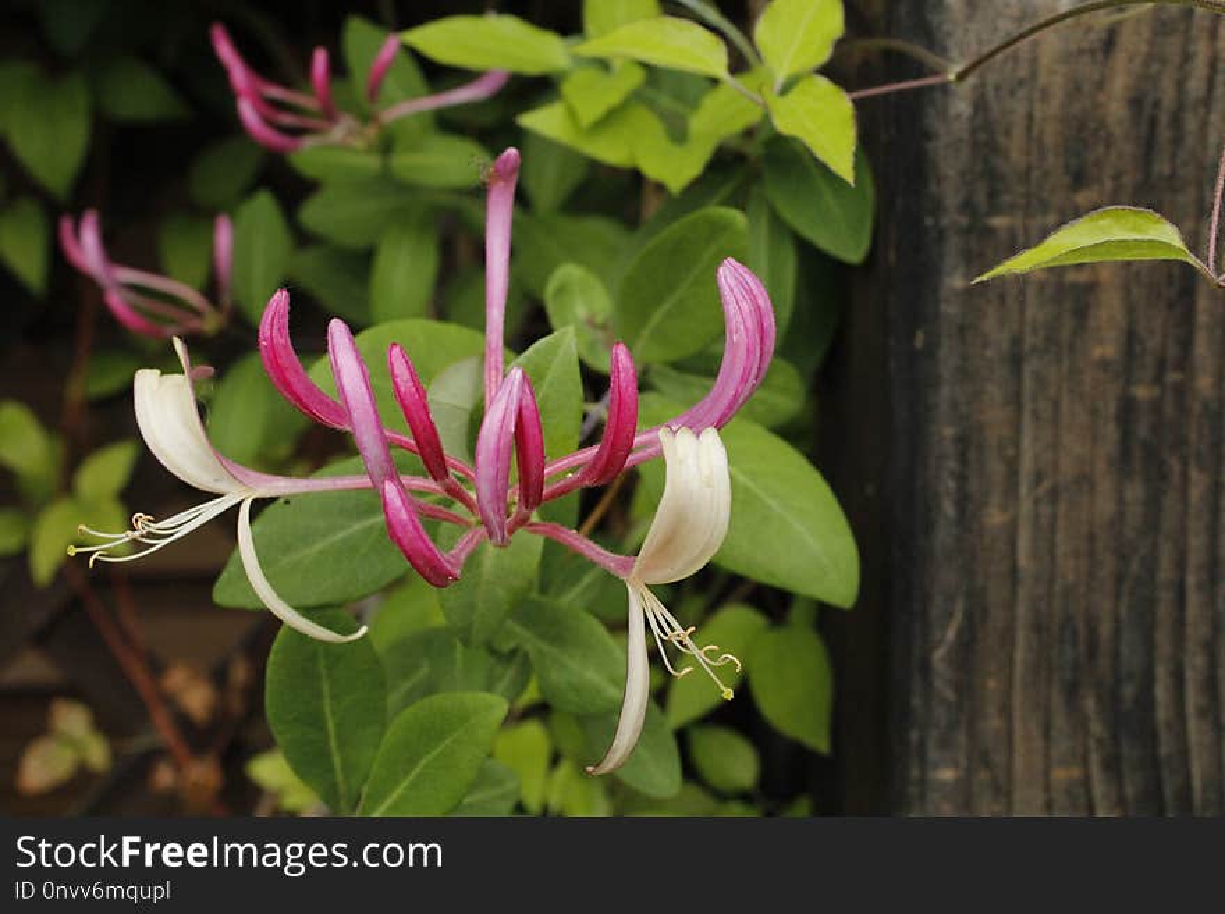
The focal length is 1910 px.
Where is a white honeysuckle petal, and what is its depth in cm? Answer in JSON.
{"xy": [631, 692], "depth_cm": 23.4}
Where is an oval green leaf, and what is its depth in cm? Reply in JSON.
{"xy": [1103, 242], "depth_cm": 23.7}
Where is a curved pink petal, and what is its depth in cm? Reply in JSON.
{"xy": [499, 265], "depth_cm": 26.5}
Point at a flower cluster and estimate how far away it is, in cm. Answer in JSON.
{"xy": [493, 455], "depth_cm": 22.9}
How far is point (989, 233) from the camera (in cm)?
30.3
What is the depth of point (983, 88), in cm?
29.9
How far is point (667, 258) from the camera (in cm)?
30.9
